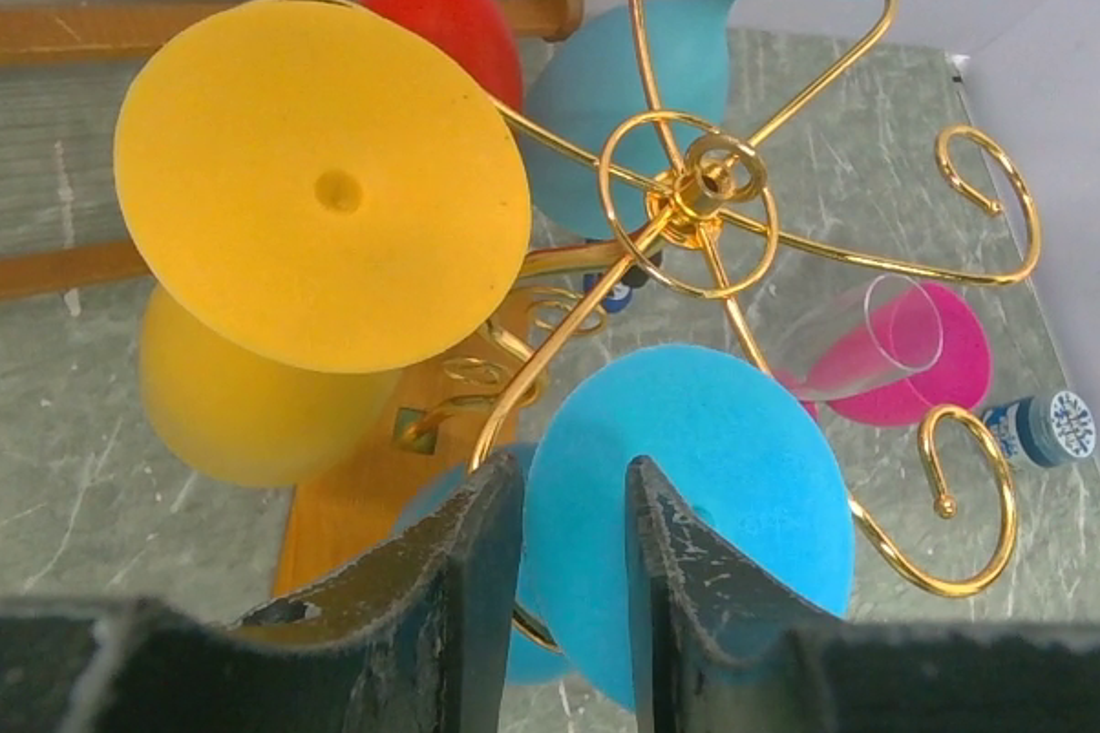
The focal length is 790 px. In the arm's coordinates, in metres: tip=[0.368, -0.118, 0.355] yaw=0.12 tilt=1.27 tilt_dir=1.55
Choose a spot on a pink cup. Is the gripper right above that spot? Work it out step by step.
Pink cup: pixel (963, 373)
Where the gripper would land: (572, 461)
Gap right in the image ≈ 0.347 m
Gap up in the image ≈ 0.136 m
Image right, in the arm's axes = (cos(yaw), sin(yaw)) = (cos(0.12), sin(0.12)) = (0.993, 0.120)
Image up, in the arm's axes = (-sin(yaw), cos(yaw)) = (-0.120, 0.993)
Move = gap right × image right + gap up × image up = 0.347 × (0.993, 0.120) + 0.136 × (-0.120, 0.993) = (0.328, 0.177) m
Target = tip + move = (0.368, -0.118) + (0.328, 0.177) = (0.696, 0.059) m
Length of the move = √(0.328² + 0.177²) = 0.373 m
Lined up (within 0.02 m)? 0.373 ≥ 0.02, so no
